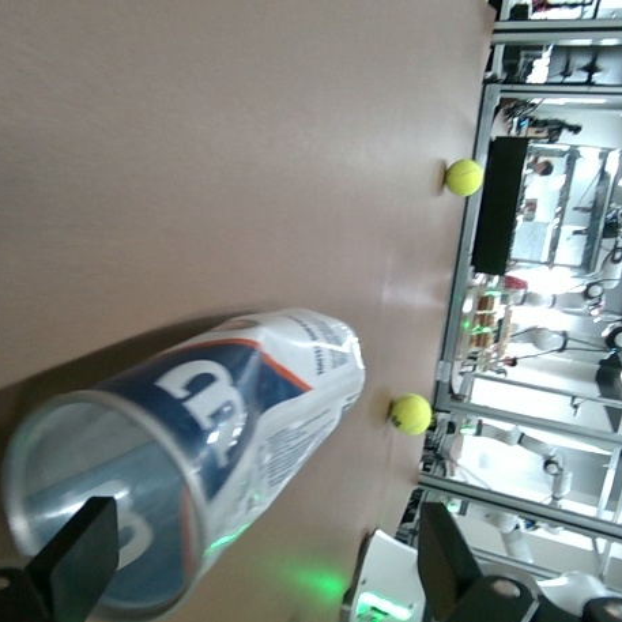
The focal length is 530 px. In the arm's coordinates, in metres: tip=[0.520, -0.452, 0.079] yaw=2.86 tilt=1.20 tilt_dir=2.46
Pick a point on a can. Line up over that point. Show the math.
Can: at (193, 436)
Spot straight below the gripper: (194, 508)
Offset right in the picture ≈ 0.012 m
Offset up in the picture ≈ 0.019 m
Picture right, in the arm's axes = (cos(yaw), sin(yaw)) = (cos(2.86), sin(2.86)) = (-0.961, 0.278)
Picture up, in the arm's axes = (-sin(yaw), cos(yaw)) = (-0.278, -0.961)
Move = offset right × picture right + offset up × picture up = 0.012 × (-0.961, 0.278) + 0.019 × (-0.278, -0.961) = (-0.017, -0.015) m
Target = tip + move = (0.520, -0.452) + (-0.017, -0.015) = (0.503, -0.467) m
Length of the move = √((-0.017)² + (-0.015)²) = 0.023 m
Lined up already (within 0.02 m)? 0.023 ≥ 0.02, so no
